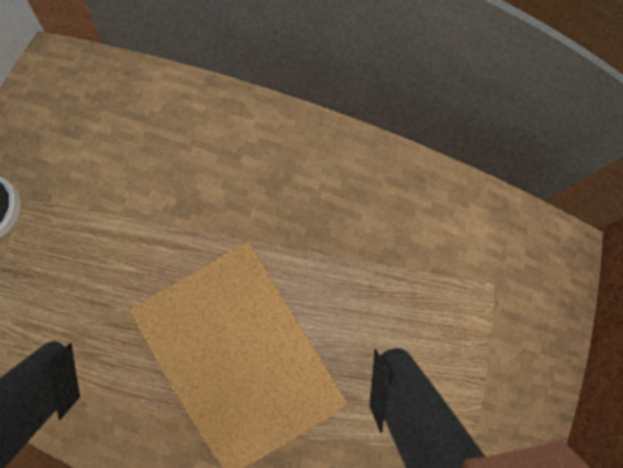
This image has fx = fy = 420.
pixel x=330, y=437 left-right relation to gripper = Right
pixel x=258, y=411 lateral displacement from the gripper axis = 0.7 centimetres to the right
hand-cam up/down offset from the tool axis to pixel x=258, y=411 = 15.9 centimetres down
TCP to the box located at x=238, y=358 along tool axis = 25.8 centimetres
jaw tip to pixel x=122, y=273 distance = 40.3 centimetres
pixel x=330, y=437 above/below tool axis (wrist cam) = 23.9 centimetres down
